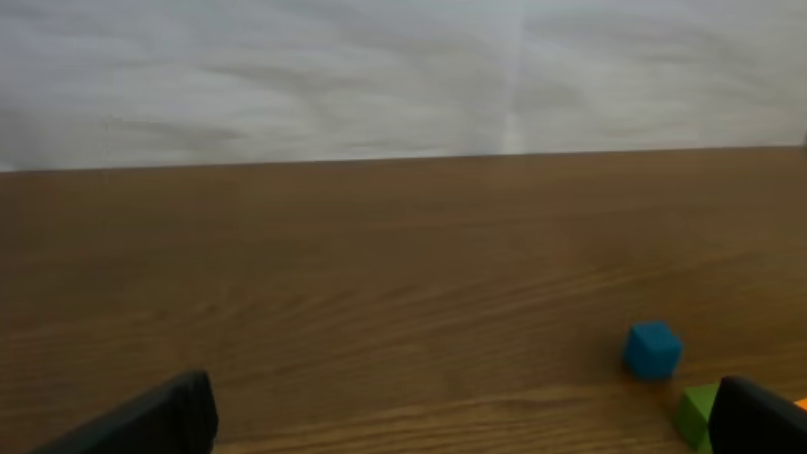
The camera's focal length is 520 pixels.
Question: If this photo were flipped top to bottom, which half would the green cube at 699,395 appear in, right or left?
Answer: Right.

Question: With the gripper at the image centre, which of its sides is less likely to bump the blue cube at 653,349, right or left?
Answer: Left.

